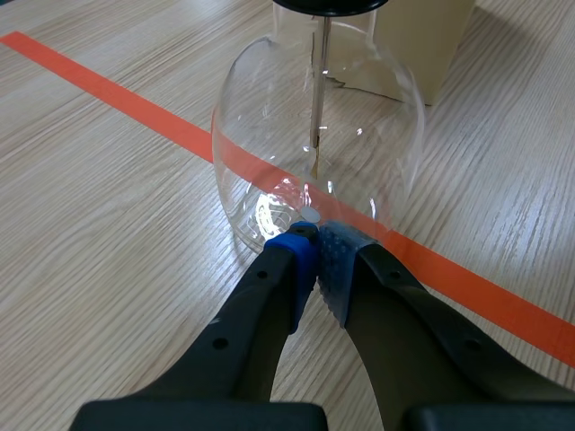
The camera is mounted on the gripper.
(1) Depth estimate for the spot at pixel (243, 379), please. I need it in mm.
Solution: 60 mm, roughly.
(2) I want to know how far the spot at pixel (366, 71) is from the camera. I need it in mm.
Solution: 253 mm or so.
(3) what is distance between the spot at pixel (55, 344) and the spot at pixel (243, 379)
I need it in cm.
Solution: 14.6 cm
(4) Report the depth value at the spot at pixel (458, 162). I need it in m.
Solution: Roughly 0.220 m from the viewpoint.
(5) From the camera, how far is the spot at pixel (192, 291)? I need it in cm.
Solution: About 17.6 cm.
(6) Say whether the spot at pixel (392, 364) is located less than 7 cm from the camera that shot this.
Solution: no
